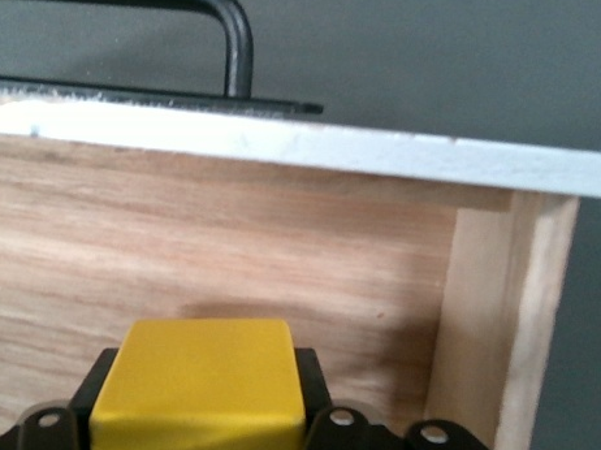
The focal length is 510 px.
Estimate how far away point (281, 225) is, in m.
0.173
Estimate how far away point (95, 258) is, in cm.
18.1
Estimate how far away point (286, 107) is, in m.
0.134
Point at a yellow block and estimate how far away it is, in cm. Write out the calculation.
Position in the image: (197, 423)
Edges: (91, 416), (303, 416)
Size in pixels = 303 - 91 = 212 px
Real size ≈ 4.7 cm
Depth = focal length · real size / size in pixels = 510 · 4.7 / 212 = 11.3 cm
